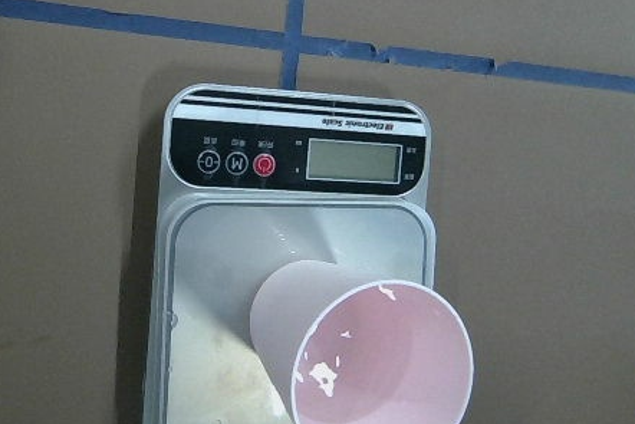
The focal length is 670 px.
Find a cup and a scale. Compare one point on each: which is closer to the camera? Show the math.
Cup: pixel (365, 355), depth ≈ 30.7 cm
Scale: pixel (275, 178), depth ≈ 34.3 cm
Comparison: 30.7 < 34.3
Answer: cup
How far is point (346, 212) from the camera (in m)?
0.340
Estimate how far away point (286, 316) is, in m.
0.273
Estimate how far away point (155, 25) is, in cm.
34.4
